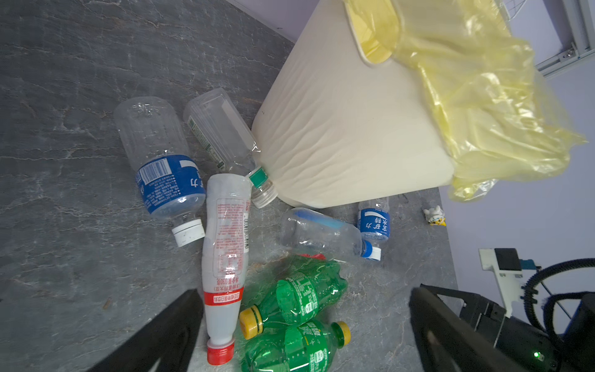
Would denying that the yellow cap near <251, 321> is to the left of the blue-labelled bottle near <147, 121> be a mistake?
no
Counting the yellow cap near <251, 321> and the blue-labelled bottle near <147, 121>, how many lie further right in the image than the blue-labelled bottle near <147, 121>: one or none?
one
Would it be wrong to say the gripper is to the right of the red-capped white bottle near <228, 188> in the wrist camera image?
no
